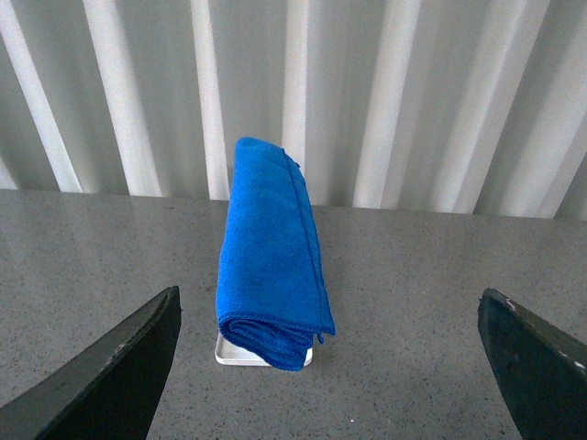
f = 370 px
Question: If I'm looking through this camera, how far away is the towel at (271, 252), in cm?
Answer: 33.6

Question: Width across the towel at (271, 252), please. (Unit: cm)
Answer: 9.7

